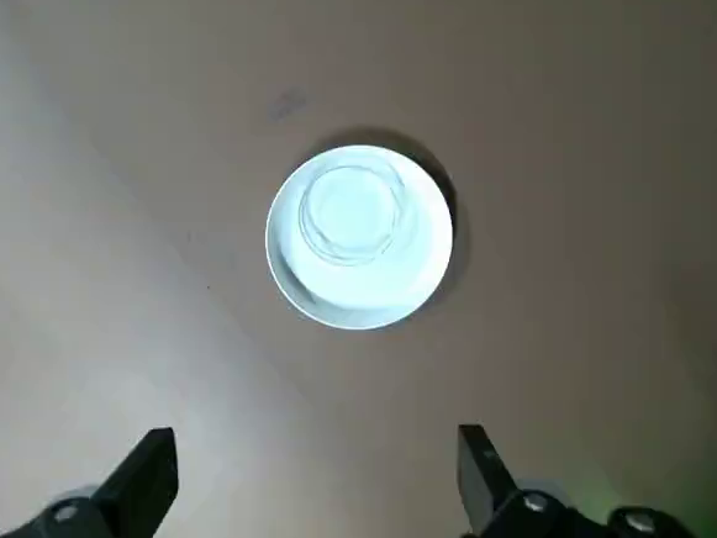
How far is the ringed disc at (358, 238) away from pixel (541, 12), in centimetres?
27.3 cm.

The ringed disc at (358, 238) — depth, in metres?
0.484 m.

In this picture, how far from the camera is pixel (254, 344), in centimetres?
50.6 cm.

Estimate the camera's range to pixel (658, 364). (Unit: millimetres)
547 mm.

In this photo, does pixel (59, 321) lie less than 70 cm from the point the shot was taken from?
Yes.

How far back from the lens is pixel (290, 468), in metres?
0.547 m.

